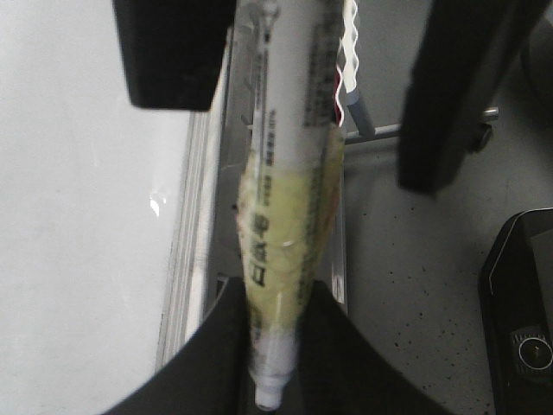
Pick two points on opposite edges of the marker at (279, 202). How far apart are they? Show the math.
Real size ≈ 1.9 cm
Endpoints: (237, 198), (334, 208)
Size in pixels = √((334 − 237)² + (208 − 198)²) = 98 px
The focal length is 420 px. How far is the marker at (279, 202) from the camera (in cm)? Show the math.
Depth = focal length × real size ÷ size in pixels = 420 × 1.9 ÷ 98 = 8.1 cm
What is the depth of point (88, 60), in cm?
21.5
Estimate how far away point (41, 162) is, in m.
0.19
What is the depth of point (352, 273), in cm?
105.8
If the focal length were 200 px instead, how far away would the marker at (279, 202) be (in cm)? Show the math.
Depth = focal length × real size ÷ size in pixels = 200 × 1.9 ÷ 98 = 3.9 cm
